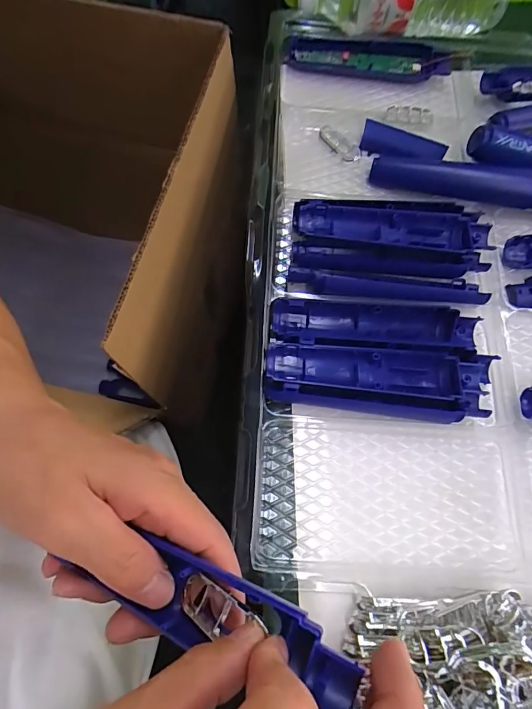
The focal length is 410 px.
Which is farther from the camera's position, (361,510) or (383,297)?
(383,297)

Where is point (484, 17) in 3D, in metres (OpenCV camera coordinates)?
(0.228, -0.351, 0.429)

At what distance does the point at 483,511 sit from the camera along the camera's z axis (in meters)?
0.314

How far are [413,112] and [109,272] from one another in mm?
556

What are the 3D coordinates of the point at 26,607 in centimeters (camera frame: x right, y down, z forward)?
(-14.5, 15.4, 25.0)

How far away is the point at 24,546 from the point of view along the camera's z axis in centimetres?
26.7

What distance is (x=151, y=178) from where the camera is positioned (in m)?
0.669

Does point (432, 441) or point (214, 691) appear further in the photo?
point (432, 441)

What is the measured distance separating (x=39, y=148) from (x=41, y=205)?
14.8 centimetres

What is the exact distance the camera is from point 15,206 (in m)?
0.784

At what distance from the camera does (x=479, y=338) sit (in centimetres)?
35.3

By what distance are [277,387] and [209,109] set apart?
0.275m

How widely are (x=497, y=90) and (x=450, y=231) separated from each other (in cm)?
17.7

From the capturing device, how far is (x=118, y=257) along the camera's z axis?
2.435 ft

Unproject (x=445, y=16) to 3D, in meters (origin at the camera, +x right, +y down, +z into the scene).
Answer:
(0.188, -0.354, 0.431)

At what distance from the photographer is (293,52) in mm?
422

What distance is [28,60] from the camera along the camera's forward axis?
1.690 feet

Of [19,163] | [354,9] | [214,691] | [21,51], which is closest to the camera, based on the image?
[214,691]

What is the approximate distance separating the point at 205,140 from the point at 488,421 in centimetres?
35.6

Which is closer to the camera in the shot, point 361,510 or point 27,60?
point 361,510

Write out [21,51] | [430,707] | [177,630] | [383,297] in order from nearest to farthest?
[177,630], [430,707], [383,297], [21,51]

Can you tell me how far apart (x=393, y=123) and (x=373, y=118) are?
2.1cm

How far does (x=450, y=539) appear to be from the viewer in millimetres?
307
